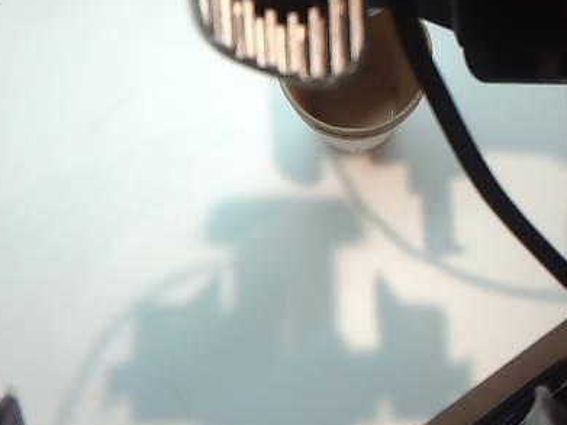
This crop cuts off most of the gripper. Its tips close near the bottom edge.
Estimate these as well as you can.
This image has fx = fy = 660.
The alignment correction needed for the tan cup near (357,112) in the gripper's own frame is 18 millimetres right and 93 millimetres down.
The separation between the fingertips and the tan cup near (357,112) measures 319 millimetres.
